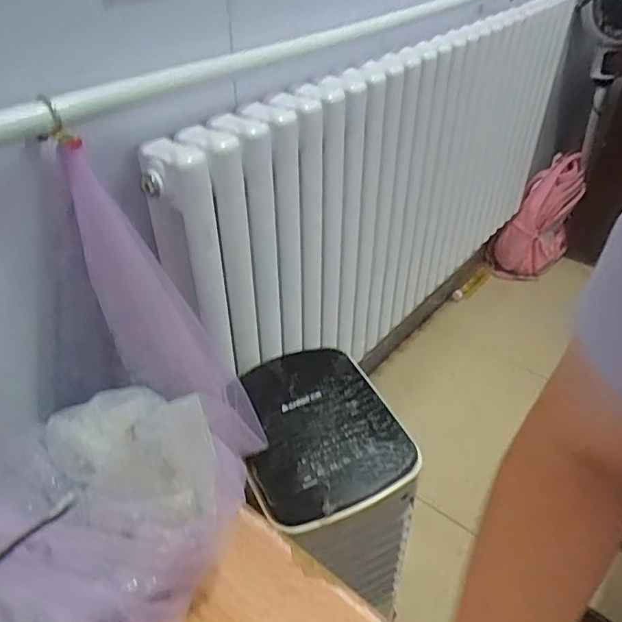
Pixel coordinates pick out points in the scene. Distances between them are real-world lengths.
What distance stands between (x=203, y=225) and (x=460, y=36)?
2.541ft

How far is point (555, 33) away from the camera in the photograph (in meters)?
1.576

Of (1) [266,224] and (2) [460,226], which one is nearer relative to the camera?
(1) [266,224]

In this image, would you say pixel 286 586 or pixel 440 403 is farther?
pixel 440 403

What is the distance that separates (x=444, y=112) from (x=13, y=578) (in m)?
1.170

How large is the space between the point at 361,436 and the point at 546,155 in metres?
1.733

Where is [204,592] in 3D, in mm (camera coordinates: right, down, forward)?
(-92, 243, 458)

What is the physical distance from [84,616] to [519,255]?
2053 mm

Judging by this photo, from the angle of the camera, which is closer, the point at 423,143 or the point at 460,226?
the point at 423,143

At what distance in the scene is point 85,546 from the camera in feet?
1.346

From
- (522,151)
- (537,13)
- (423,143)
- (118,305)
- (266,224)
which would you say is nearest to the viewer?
(118,305)

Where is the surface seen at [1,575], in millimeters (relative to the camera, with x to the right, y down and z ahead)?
(-248, 212, 422)

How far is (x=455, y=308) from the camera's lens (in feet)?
6.502

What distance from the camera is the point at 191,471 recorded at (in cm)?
43.2

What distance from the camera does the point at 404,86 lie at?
1014 millimetres

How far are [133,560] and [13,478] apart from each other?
8.42 inches

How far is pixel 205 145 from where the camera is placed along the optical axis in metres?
0.705

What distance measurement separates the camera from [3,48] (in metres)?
0.646

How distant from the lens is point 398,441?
766 millimetres

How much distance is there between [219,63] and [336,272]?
0.499m

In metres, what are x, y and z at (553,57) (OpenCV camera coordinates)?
(0.721, -0.756, 1.653)

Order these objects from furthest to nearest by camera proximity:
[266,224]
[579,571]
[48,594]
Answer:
1. [266,224]
2. [48,594]
3. [579,571]

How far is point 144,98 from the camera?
0.657 m
